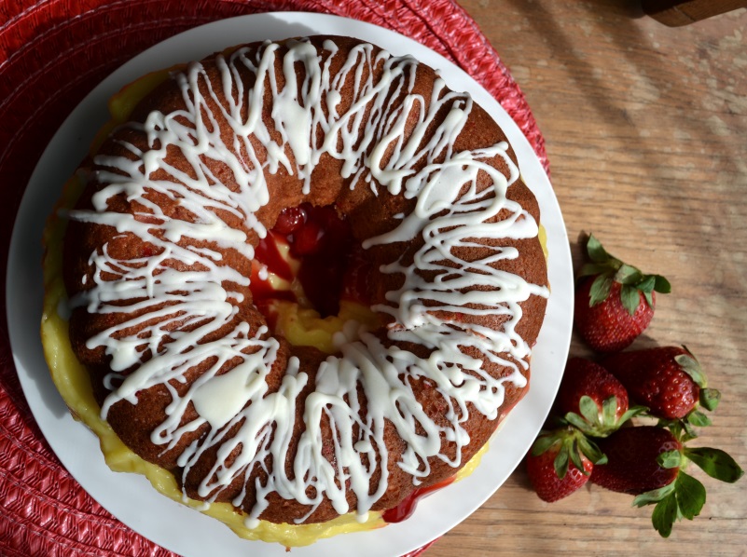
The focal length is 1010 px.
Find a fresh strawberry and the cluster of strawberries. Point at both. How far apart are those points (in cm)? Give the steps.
Fresh strawberry: at (660, 472), depth ≈ 54.7 cm
Cluster of strawberries: at (610, 412), depth ≈ 54.8 cm
Offset in the image plane ≈ 4.2 cm
Depth offset = 54.8 − 54.7 = 0.1 cm
Straight-line distance = √(offset in the image plane² + depth offset²) = √(4.2² + 0.1²) = 4.2 cm
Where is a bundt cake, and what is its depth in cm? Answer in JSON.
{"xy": [204, 267], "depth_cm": 46.5}
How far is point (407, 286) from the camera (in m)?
0.48
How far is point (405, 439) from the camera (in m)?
0.47
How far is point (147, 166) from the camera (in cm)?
45.3
